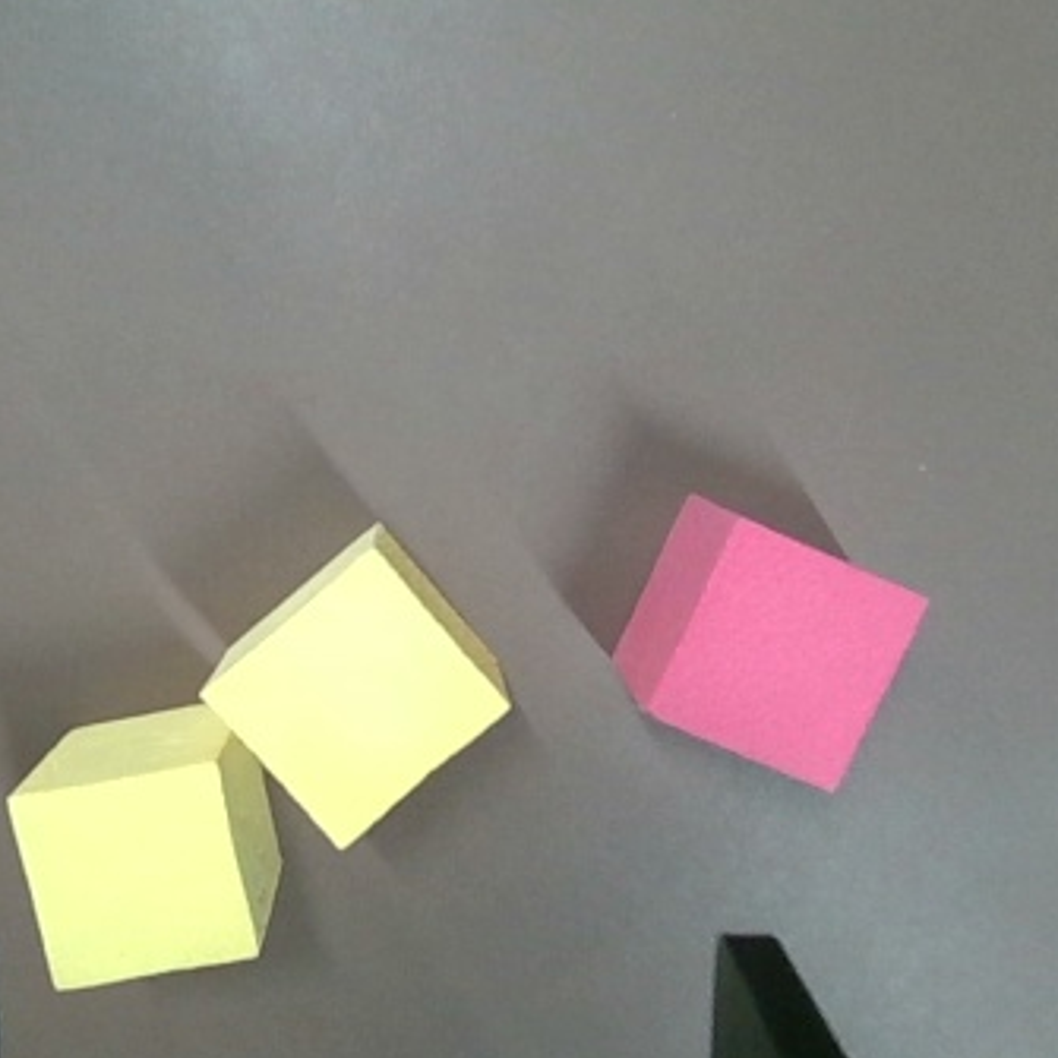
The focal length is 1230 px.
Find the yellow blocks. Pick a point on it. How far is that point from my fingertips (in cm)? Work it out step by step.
Where the fingertips would meet: pixel (356, 997), depth ≈ 16.4 cm
Yellow blocks: pixel (150, 844), depth ≈ 34.0 cm
Forward = object depth - fingertip depth = 34.0 - 16.4 = 17.6 cm
Right of the fingertips ≈ -6.8 cm
Down from the fingertips ≈ 2.4 cm
Distance = √(forward² + right² + down²) = √(17.6² + (-6.8)² + 2.4²) = 19.0 cm
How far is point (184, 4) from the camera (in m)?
0.371
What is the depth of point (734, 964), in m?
0.141
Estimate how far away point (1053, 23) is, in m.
0.375
